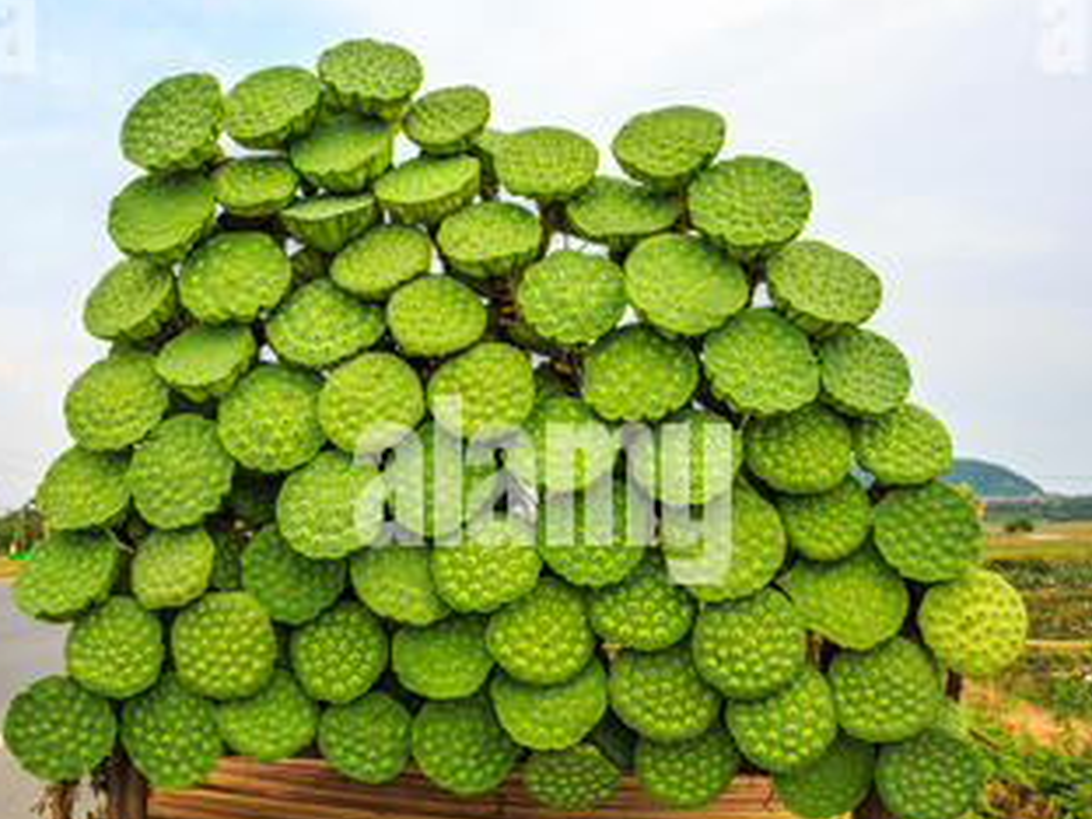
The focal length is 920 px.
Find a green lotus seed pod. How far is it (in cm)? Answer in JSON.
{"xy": [684, 285], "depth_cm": 77.8}
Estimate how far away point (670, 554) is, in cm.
78.8
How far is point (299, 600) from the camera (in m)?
0.834
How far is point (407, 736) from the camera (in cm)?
87.1
